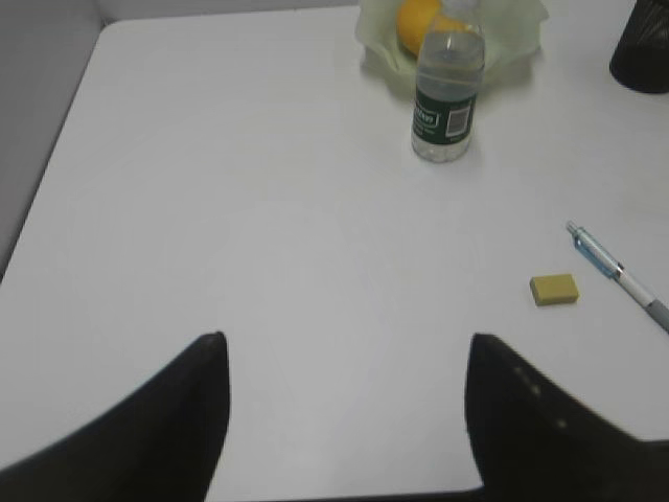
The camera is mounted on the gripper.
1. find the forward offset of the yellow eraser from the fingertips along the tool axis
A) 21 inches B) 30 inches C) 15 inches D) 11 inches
D) 11 inches
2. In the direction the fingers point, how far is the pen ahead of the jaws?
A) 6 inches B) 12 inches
B) 12 inches
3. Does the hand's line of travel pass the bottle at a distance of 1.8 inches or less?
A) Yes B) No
B) No
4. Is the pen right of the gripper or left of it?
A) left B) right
B) right
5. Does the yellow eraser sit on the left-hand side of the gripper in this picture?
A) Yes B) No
B) No
